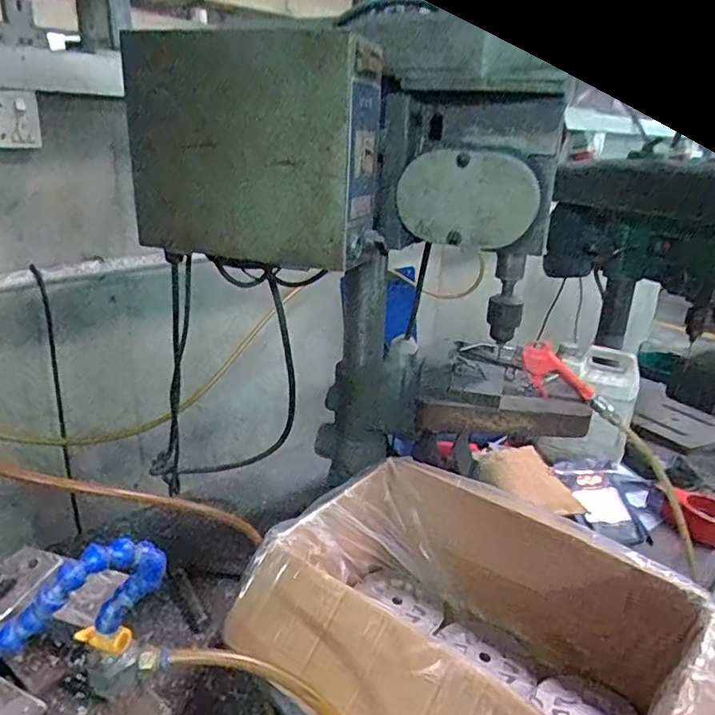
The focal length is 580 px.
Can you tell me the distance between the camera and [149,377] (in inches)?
48.21

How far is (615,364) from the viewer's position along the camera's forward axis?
117.6 centimetres

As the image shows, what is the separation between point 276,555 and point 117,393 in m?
0.66

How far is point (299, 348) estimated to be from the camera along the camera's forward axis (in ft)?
4.82

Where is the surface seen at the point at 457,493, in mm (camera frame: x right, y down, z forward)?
(142, 195, 825)

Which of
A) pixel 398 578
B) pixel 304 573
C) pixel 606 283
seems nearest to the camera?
pixel 304 573

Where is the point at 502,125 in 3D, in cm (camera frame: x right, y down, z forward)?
(16.1, -25.7, 64.1)

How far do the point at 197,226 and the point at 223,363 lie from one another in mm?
685

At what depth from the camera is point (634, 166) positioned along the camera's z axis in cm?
135.3

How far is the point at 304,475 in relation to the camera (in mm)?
1231

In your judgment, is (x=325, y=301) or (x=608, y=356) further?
(x=325, y=301)

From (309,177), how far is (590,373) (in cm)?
74.3

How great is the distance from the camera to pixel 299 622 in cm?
63.6

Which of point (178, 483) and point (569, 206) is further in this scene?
point (569, 206)

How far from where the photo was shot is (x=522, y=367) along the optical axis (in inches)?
36.20

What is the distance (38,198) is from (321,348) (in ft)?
2.33

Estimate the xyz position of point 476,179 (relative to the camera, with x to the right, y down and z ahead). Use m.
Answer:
(0.150, -0.225, 0.730)

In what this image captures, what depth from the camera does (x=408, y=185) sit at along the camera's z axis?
2.571 ft

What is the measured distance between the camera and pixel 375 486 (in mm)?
838

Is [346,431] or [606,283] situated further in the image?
[606,283]

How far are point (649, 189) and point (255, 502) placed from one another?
3.813 ft

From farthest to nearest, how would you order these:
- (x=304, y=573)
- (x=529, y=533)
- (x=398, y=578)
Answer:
1. (x=398, y=578)
2. (x=529, y=533)
3. (x=304, y=573)

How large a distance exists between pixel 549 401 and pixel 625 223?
0.79m
